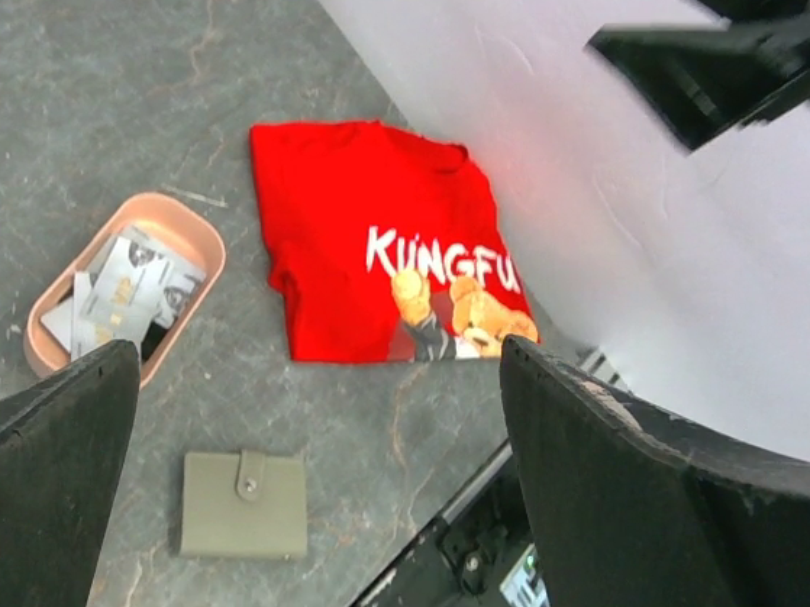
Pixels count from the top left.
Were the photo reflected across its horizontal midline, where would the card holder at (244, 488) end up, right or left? left
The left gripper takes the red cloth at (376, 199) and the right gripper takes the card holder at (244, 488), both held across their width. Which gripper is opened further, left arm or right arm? left arm
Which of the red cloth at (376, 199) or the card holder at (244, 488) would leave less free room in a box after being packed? the red cloth
